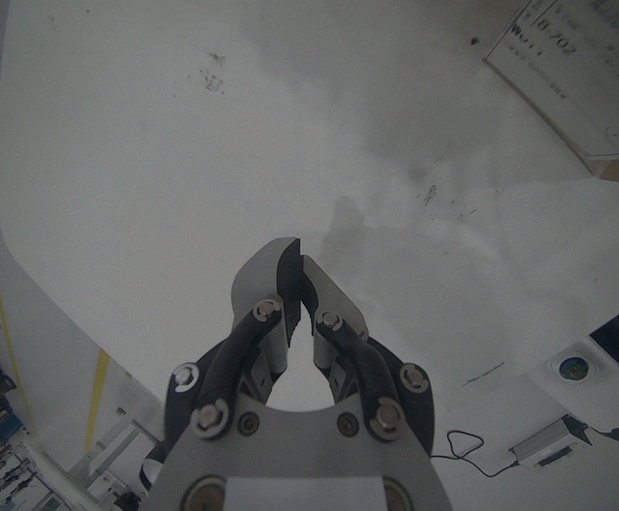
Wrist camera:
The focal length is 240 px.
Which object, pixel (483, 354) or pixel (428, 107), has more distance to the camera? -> pixel (483, 354)
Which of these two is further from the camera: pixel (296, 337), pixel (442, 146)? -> pixel (296, 337)
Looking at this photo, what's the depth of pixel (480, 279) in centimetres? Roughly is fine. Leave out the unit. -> 16
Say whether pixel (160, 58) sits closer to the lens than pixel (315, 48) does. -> No.
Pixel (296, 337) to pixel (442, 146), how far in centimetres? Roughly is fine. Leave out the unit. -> 18
